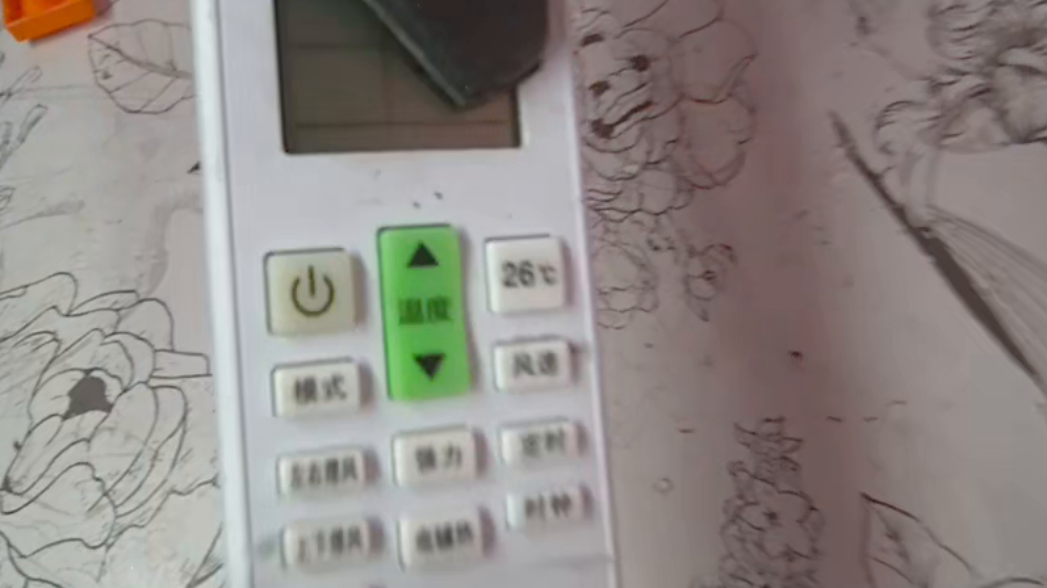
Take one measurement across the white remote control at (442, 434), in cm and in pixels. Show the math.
Real span ≈ 5.2 cm
Edge pixels: (223, 452), (601, 421)
Span in pixels = √((601 − 223)² + (452 − 421)²) = 379 px
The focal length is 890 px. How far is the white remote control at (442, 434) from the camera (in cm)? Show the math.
Distance = focal length × real span / span in pixels = 890 × 5.2 / 379 = 12.2 cm
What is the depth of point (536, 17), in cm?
12.7
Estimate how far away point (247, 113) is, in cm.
11.8
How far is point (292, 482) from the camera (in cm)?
11.3
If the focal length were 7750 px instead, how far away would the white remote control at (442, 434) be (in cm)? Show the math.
Distance = focal length × real span / span in pixels = 7750 × 5.2 / 379 = 106.3 cm
